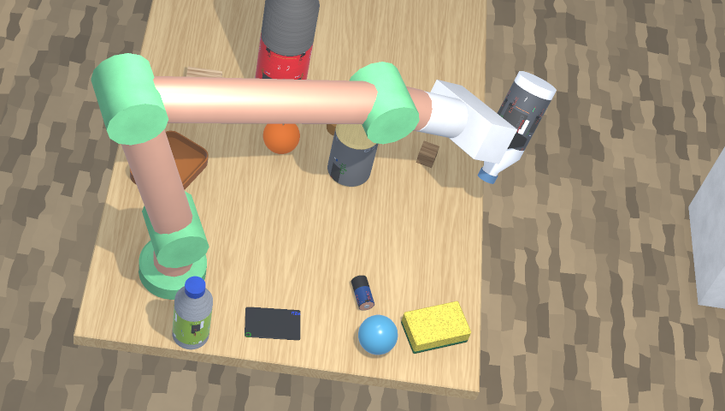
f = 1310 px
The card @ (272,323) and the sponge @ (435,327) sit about 0.25 metres from each other.
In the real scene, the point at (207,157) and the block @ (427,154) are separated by 0.37 metres, point to point.
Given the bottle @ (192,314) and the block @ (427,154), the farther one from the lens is the block.
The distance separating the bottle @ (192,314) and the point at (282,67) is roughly 0.49 metres.
